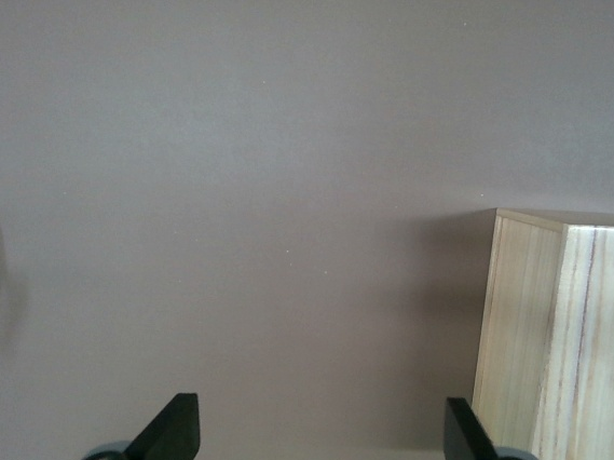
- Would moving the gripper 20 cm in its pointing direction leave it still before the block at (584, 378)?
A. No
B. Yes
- B.
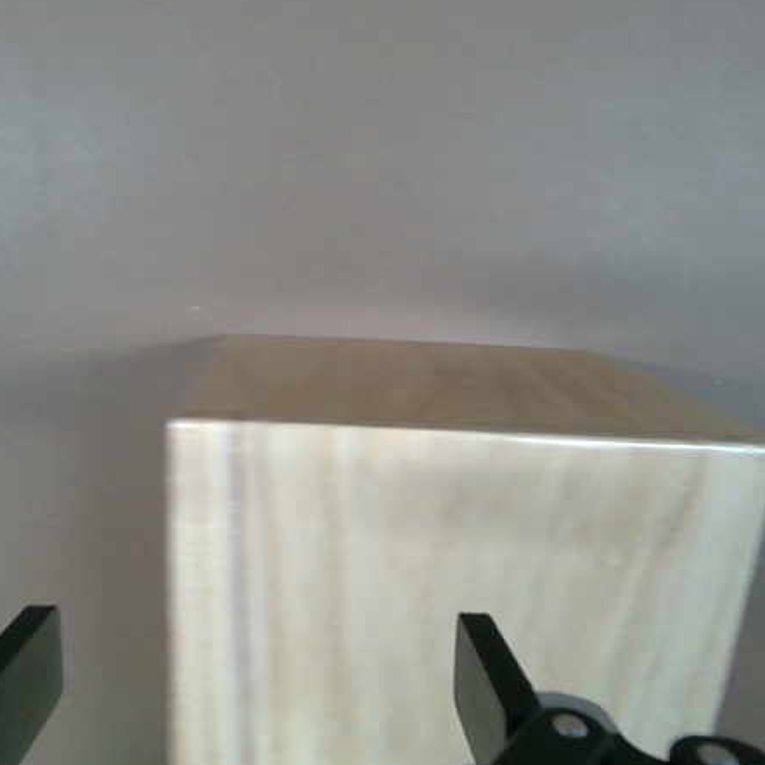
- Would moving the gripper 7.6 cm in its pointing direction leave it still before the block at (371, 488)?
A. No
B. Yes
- B.
